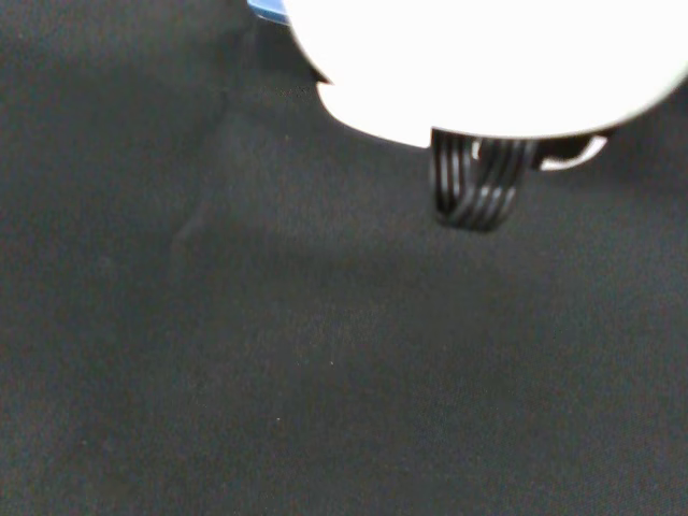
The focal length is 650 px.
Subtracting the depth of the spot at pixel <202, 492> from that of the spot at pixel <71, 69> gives 5.1 cm.
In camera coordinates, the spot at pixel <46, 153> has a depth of 27.3 cm.
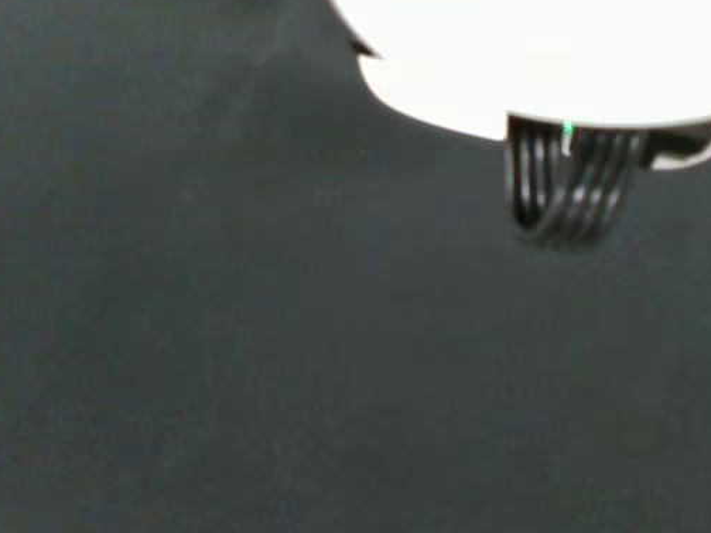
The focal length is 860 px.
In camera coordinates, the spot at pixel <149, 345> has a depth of 38.6 cm.
